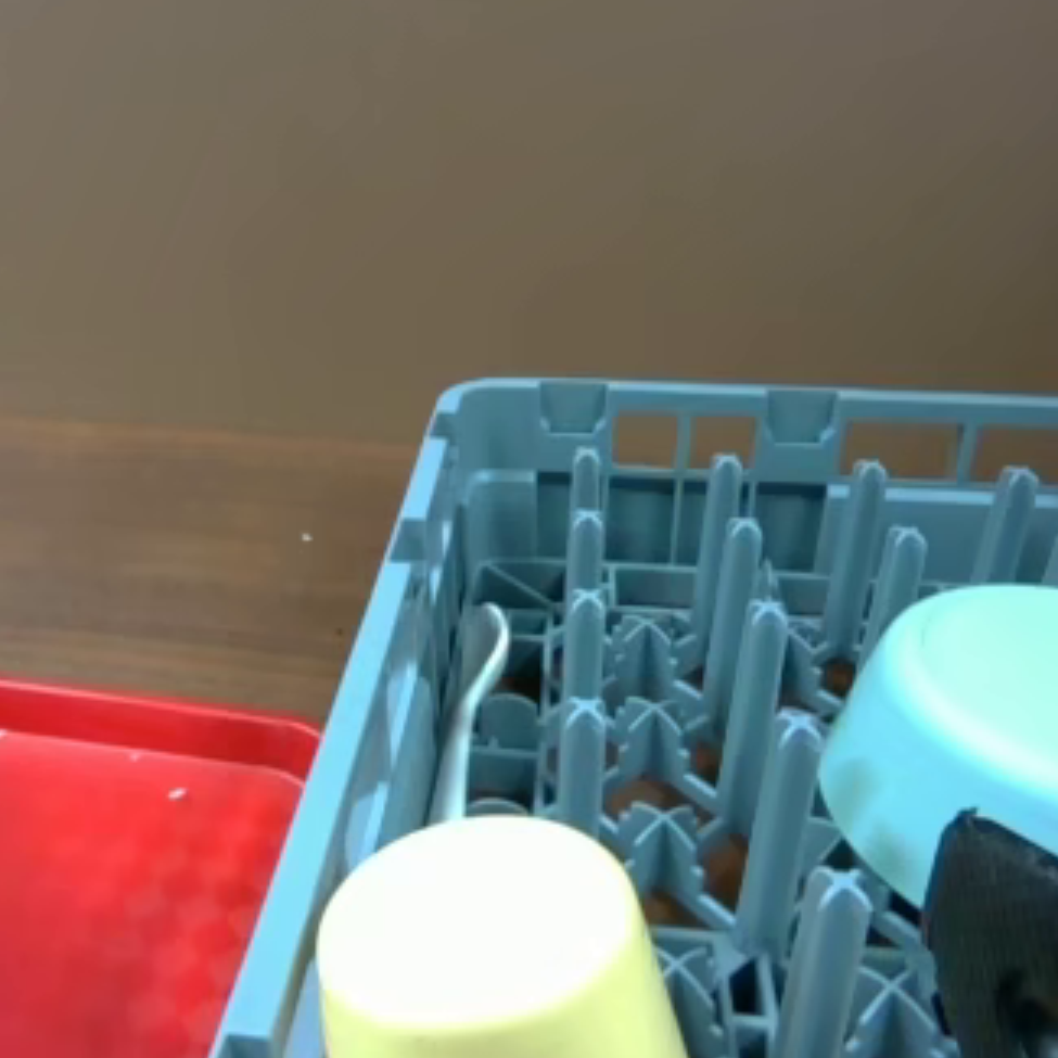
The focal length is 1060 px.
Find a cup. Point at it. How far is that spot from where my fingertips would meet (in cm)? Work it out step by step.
Where the fingertips would meet: at (423, 866), depth ≈ 9.5 cm
Cup: at (483, 952), depth ≈ 17.1 cm
Ahead = object depth − fingertip depth = 17.1 − 9.5 = 7.6 cm
Right of the fingertips ≈ 1.0 cm
Down from the fingertips ≈ 4.2 cm
Distance = √(ahead² + right² + down²) = √(7.6² + 1.0² + 4.2²) = 8.7 cm
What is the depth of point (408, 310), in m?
0.61
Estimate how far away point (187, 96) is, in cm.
59.0
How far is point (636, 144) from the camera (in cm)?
55.3
